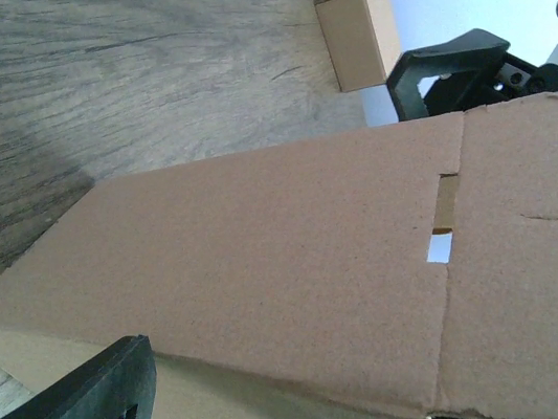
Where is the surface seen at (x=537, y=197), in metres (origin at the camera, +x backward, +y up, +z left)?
(-0.084, 0.003, -0.054)

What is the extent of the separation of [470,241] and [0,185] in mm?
188

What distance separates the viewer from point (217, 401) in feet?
0.320

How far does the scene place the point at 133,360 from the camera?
0.083 meters

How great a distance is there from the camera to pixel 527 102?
0.110 meters

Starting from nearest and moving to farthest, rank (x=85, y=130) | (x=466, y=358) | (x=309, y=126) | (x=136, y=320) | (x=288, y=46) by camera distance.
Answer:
1. (x=466, y=358)
2. (x=136, y=320)
3. (x=85, y=130)
4. (x=288, y=46)
5. (x=309, y=126)

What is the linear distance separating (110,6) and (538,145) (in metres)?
0.233

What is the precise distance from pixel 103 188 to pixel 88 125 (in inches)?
1.48

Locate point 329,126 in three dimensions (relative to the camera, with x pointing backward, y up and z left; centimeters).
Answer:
(-48.7, 9.9, -6.0)

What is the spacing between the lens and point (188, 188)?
0.527 feet

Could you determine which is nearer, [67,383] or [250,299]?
[67,383]

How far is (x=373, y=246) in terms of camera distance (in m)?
0.093

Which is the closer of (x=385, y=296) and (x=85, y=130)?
(x=385, y=296)

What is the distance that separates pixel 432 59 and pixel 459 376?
0.439ft

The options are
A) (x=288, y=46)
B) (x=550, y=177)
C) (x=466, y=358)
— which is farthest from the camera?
(x=288, y=46)

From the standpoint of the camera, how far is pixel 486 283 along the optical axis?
0.074 metres

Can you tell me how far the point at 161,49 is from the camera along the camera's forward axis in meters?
0.266

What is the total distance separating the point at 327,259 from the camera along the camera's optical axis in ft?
0.317

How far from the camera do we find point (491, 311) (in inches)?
2.72

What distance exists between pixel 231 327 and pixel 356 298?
2.9 centimetres

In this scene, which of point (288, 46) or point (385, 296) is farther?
point (288, 46)

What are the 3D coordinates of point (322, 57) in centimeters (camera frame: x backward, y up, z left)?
(-48.4, 18.1, -5.2)

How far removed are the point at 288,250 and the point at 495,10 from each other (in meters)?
0.567
